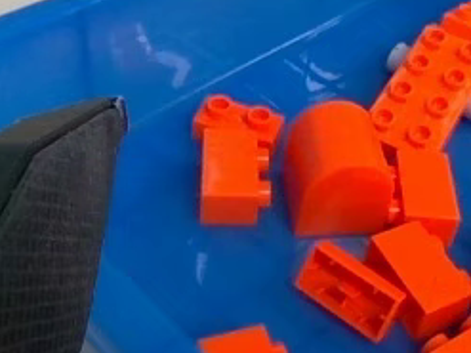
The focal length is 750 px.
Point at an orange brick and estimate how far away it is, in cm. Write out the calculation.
Position in the image: (401, 252)
Edge pixels: (393, 228), (450, 323)
Apparent size = √((450 − 393)² + (323 − 228)²) = 111 px
Physical size ≈ 3.3 cm
Distance from the camera = focal length × physical size ÷ apparent size = 750 × 3.3 ÷ 111 = 22.3 cm
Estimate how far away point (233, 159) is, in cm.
25.2
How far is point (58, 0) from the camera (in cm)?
23.4
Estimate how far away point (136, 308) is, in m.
0.159
